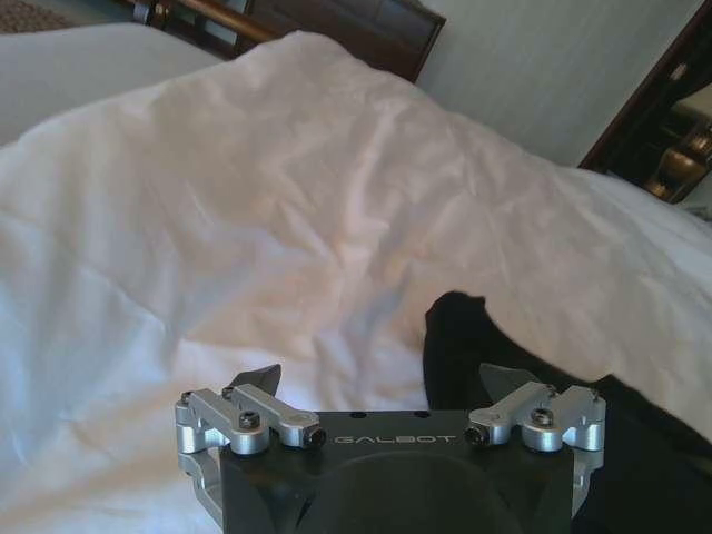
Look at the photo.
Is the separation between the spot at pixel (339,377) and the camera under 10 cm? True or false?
false
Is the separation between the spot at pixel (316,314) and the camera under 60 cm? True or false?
true
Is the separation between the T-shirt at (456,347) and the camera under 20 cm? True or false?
false
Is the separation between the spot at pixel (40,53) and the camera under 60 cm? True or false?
false
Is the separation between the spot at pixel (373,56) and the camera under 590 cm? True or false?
true
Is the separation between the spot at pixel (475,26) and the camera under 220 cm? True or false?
false
